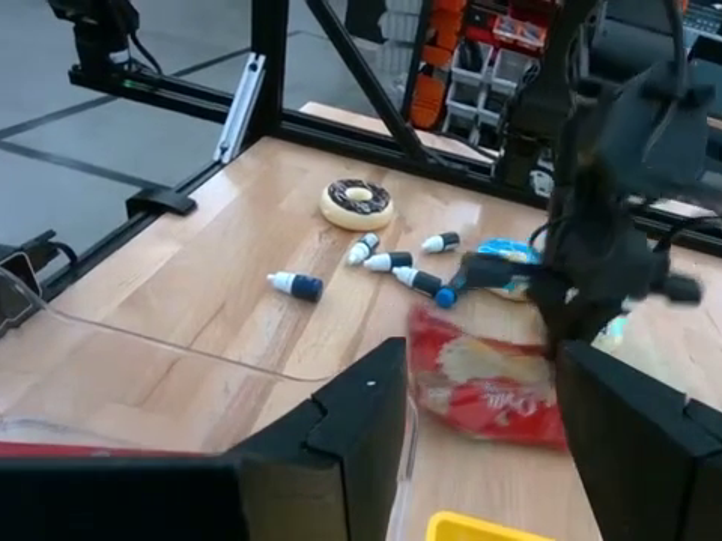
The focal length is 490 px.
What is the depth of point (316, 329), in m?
0.404
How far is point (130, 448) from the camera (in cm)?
28.8
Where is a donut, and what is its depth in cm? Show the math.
Location: (355, 200)
Opposite edges: (322, 197), (391, 214)
Apparent size = √((391 − 322)² + (214 − 197)²) = 71 px
Physical size ≈ 7.8 cm
Distance from the camera = focal length × physical size ÷ apparent size = 490 × 7.8 ÷ 71 = 53.8 cm
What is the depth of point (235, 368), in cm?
35.3
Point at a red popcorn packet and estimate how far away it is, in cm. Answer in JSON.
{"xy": [482, 377], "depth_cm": 38.5}
